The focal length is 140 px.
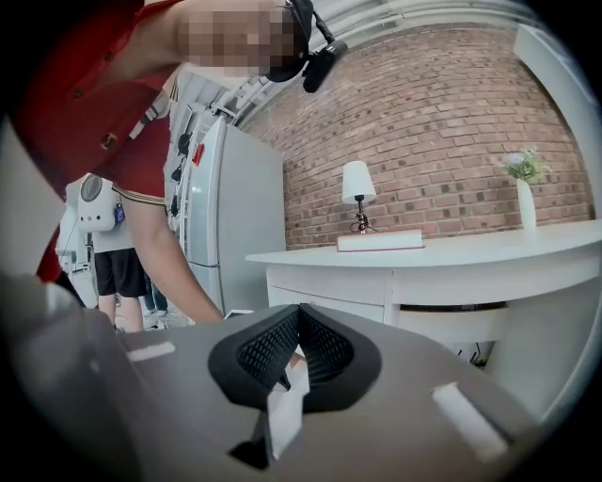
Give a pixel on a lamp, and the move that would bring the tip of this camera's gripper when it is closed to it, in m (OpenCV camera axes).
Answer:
(357, 193), offset (0.246, -0.245, 0.456)

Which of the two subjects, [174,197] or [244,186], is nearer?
[244,186]

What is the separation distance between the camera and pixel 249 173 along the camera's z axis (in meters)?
0.798

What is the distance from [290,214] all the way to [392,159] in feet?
2.591

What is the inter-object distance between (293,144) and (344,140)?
475 mm

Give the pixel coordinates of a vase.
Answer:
(524, 193)

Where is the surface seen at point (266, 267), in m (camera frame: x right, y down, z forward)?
(-0.105, 0.087, 0.412)

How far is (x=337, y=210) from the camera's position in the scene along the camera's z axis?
0.858m

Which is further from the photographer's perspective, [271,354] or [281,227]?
[281,227]

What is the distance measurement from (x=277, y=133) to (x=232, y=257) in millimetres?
1267

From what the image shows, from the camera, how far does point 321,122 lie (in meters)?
0.903

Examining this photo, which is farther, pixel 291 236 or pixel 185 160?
pixel 185 160

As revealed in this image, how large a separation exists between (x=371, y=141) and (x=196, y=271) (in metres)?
1.311

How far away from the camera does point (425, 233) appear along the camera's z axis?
1.824 feet

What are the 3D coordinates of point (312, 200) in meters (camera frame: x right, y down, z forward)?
(0.078, -0.265, 0.972)

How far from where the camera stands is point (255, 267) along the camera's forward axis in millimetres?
801

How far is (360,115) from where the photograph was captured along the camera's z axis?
71.5cm

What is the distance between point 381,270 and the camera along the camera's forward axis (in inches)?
8.52

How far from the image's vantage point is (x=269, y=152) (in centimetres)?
94.5
